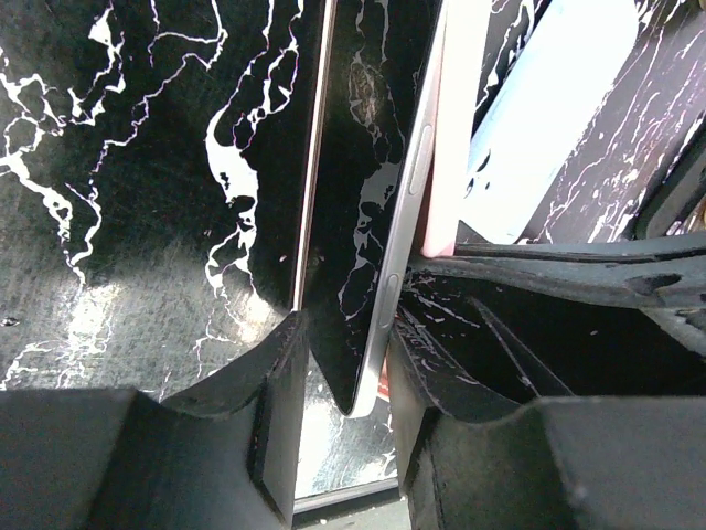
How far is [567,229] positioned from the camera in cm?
32.7

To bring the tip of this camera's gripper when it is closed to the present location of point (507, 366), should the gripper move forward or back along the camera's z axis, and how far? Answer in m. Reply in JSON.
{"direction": "back", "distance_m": 0.041}

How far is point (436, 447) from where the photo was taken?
0.226 feet

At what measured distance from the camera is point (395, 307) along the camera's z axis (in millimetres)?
127

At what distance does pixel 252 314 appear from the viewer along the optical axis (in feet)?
0.62

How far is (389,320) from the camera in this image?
12.8cm

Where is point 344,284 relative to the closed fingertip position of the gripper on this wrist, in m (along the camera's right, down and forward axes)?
(-0.002, -0.014, 0.005)

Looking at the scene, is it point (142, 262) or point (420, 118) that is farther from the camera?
point (142, 262)

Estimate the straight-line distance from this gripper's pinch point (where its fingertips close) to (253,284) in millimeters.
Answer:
54

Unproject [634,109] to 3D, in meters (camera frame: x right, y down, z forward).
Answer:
(0.207, -0.118, 0.314)

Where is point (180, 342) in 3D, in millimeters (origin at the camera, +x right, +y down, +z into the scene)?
(-70, 30, 173)

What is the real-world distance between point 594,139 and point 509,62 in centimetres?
11.9

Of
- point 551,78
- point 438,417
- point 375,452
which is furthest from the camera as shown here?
point 375,452

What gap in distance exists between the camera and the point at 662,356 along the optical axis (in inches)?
3.37

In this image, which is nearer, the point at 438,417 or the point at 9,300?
the point at 438,417

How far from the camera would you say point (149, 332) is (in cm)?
16.3

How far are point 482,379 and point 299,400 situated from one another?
51 mm

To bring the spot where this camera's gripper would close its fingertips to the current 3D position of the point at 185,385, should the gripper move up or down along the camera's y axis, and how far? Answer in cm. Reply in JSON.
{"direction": "down", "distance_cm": 3.1}

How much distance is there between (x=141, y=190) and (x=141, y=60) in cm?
4.0

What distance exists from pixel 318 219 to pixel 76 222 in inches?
3.32

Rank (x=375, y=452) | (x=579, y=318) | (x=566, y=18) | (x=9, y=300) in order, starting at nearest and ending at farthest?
(x=579, y=318) → (x=9, y=300) → (x=566, y=18) → (x=375, y=452)

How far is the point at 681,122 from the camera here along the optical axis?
0.37m

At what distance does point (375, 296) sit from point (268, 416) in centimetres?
5.6

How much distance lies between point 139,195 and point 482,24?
0.11 metres

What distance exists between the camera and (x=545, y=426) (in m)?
0.04

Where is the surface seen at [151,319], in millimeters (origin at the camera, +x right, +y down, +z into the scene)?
(-77, 19, 162)
